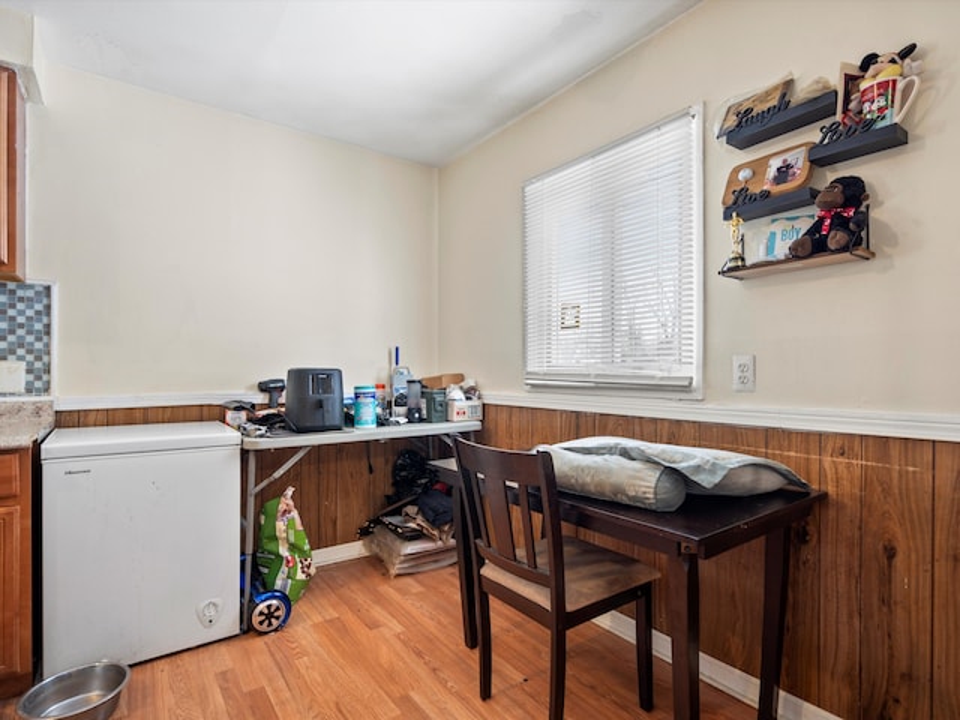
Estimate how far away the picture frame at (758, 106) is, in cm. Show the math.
Edges: (718, 125), (794, 82)
Real size ≈ 29.1 cm
Size in the image = sqrt((794 - 718)^2 + (125 - 82)^2) = 87 px
Focal length ≈ 510 px
Distance from the camera = focal length * real size / size in the image = 510 * 29.1 / 87 = 170.6 cm
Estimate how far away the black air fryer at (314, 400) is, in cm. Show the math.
Edges: (313, 367), (313, 432)
Real size ≈ 31.2 cm
Size in the image = 432 - 367 = 65 px
Distance from the camera = focal length * real size / size in the image = 510 * 31.2 / 65 = 244.8 cm
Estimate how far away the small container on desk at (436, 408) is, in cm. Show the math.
Edges: (435, 389), (435, 422)
Real size ≈ 19.3 cm
Size in the image = 422 - 389 = 33 px
Distance from the camera = focal length * real size / size in the image = 510 * 19.3 / 33 = 298.3 cm
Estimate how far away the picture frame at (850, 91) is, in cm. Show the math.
Edges: (845, 62), (842, 122)
Real size ≈ 17.6 cm
Size in the image = sqrt((845 - 842)^2 + (122 - 62)^2) = 60 px
Distance from the camera = focal length * real size / size in the image = 510 * 17.6 / 60 = 149.6 cm
